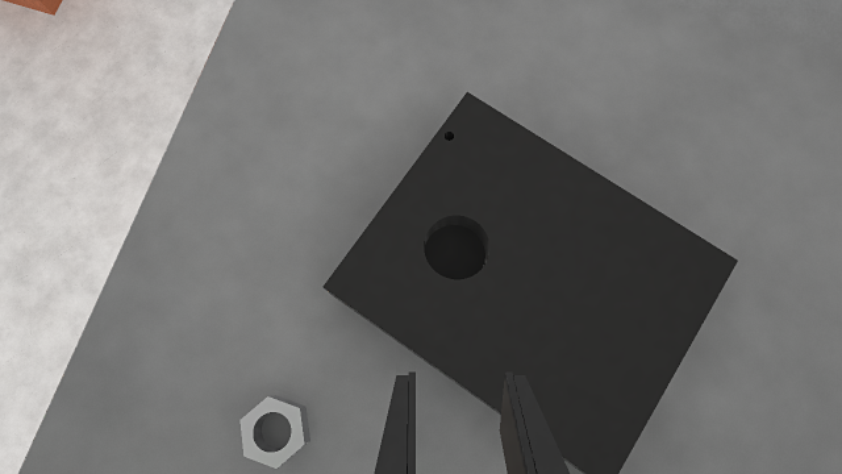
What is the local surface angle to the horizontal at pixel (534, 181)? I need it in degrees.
0

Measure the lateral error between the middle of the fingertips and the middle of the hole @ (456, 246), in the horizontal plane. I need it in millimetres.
87

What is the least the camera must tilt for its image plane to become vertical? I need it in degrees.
76

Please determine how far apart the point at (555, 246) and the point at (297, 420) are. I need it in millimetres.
200

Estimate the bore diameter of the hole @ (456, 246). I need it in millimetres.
43

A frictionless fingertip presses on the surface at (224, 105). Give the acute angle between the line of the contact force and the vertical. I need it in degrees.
0

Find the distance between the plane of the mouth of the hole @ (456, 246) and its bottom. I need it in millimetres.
25

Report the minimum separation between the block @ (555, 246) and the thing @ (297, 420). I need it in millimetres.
70

